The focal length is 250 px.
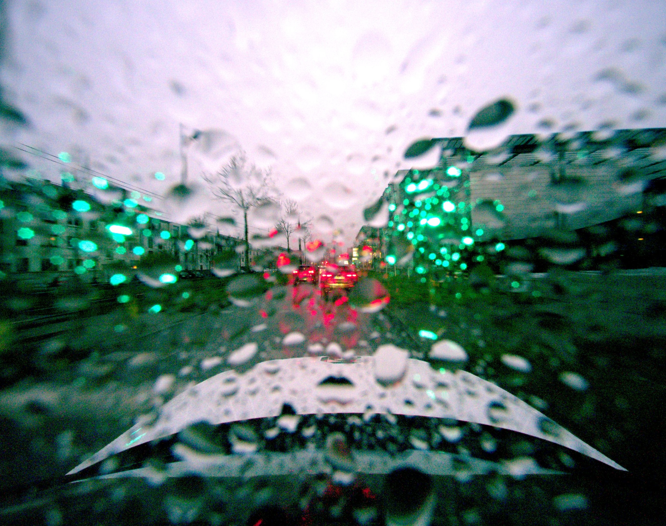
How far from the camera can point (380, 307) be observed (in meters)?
8.80

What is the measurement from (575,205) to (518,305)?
128ft

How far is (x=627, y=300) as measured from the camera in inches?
309

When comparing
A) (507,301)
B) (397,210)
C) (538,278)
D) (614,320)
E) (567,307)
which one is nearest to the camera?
(614,320)

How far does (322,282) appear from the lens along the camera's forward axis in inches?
457

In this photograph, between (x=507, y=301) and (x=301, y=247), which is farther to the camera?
(x=301, y=247)

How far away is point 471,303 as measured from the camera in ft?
27.7

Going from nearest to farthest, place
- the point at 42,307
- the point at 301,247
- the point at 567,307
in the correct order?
the point at 567,307, the point at 42,307, the point at 301,247

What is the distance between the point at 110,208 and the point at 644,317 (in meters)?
12.7

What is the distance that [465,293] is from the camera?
10.7 m

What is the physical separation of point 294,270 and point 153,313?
11.5m

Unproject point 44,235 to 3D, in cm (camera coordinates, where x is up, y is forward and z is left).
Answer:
(333, 3180, 3746)

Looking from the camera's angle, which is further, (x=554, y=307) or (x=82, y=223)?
(x=82, y=223)

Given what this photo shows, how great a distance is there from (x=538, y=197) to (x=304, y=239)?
3454 centimetres

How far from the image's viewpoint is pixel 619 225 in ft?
123

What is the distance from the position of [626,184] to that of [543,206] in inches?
503

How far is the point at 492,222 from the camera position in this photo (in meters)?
34.5

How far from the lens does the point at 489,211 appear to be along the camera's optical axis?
34.6 m

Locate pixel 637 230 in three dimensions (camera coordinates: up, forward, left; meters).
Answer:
(4.84, 39.01, -46.94)

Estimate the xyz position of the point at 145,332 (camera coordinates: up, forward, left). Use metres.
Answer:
(-1.67, 5.91, 4.55)

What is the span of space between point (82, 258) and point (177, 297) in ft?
124

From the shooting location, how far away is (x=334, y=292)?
11632mm

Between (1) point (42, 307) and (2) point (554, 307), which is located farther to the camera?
(1) point (42, 307)
